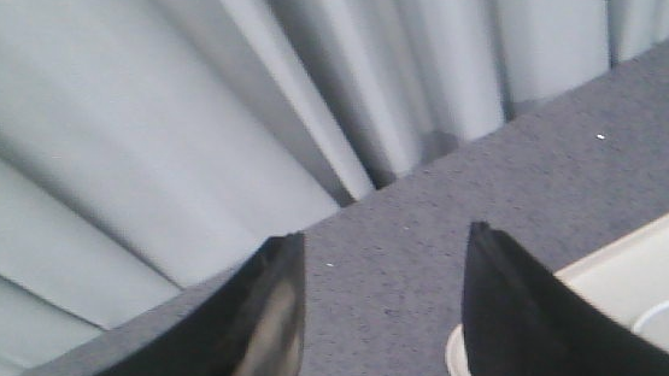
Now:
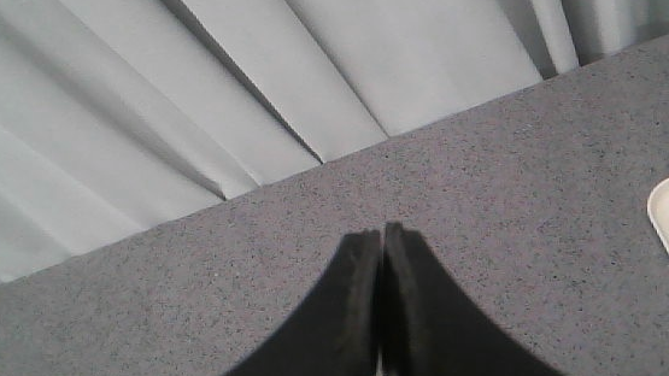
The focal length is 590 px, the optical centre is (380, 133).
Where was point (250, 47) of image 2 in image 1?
out of view
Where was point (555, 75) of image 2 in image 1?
[351, 202]
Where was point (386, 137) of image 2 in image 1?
[179, 291]
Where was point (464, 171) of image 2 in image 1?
hidden
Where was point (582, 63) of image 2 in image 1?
[377, 186]
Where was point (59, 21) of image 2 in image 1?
out of view
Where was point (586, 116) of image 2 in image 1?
[384, 250]
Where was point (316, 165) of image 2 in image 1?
[98, 334]
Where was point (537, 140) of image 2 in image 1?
[338, 282]
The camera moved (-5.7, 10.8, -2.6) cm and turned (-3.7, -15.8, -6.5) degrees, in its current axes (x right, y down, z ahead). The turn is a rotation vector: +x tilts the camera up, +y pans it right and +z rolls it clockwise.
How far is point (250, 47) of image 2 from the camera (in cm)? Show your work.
Match in image 1: out of view, so can't triangulate
Depth ≈ 57.9 cm
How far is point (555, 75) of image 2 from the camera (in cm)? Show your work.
Match in image 1: (351, 202)
Lens distortion: small
With the camera's turn undone = (351, 202) rotated by (3.7, 15.8, 6.5) degrees = (510, 170)
Shift in y = 170 - 75 = 95 px
Pixels from centre = 170 - 133 = 37 px
Depth = (focal length * move down - pixels from centre * move ahead) / shift = (590 * 10.8 - 37 * (-2.6)) / 95 = (6372 - (-96.2)) / 95 = 6468.2 / 95 = 68.1 cm
